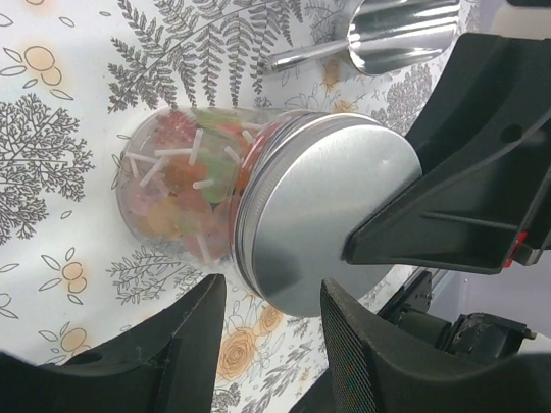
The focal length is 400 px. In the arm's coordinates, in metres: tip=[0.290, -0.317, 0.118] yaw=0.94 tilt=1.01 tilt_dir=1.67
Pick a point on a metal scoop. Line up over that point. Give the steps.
Metal scoop: at (398, 29)
Going straight down, the gripper lands at: (258, 281)
Offset right in the image ≈ 0.204 m
Offset up in the image ≈ 0.127 m
Image right, in the arm's axes = (cos(yaw), sin(yaw)) = (cos(0.94), sin(0.94)) = (0.590, 0.808)
Image up, in the arm's axes = (-sin(yaw), cos(yaw)) = (-0.808, 0.590)
Move = offset right × image right + offset up × image up = 0.204 × (0.590, 0.808) + 0.127 × (-0.808, 0.590) = (0.018, 0.240) m
Target = tip + move = (0.290, -0.317) + (0.018, 0.240) = (0.308, -0.077) m
Distance to move = √(0.018² + 0.240²) = 0.241 m
Lined up to begin with (within 0.02 m)? 0.241 ≥ 0.02, so no
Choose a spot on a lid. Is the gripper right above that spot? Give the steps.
Lid: at (339, 166)
Going straight down, the gripper lands at: (258, 281)
Offset right in the image ≈ 0.023 m
Offset up in the image ≈ 0.044 m
Image right, in the arm's axes = (cos(yaw), sin(yaw)) = (cos(0.94), sin(0.94)) = (0.590, 0.808)
Image up, in the arm's axes = (-sin(yaw), cos(yaw)) = (-0.808, 0.590)
Move = offset right × image right + offset up × image up = 0.023 × (0.590, 0.808) + 0.044 × (-0.808, 0.590) = (-0.022, 0.045) m
Target = tip + move = (0.290, -0.317) + (-0.022, 0.045) = (0.268, -0.272) m
Distance to move = √((-0.022)² + 0.045²) = 0.050 m
Lined up (within 0.02 m)? 0.050 ≥ 0.02, so no
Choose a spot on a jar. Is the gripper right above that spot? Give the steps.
Jar: at (253, 197)
Going straight down, the gripper lands at: (258, 281)
Offset right in the image ≈ -0.002 m
Offset up in the image ≈ 0.033 m
Image right, in the arm's axes = (cos(yaw), sin(yaw)) = (cos(0.94), sin(0.94)) = (0.590, 0.808)
Image up, in the arm's axes = (-sin(yaw), cos(yaw)) = (-0.808, 0.590)
Move = offset right × image right + offset up × image up = -0.002 × (0.590, 0.808) + 0.033 × (-0.808, 0.590) = (-0.028, 0.018) m
Target = tip + move = (0.290, -0.317) + (-0.028, 0.018) = (0.262, -0.299) m
Distance to move = √((-0.028)² + 0.018²) = 0.033 m
Lined up (within 0.02 m)? 0.033 ≥ 0.02, so no
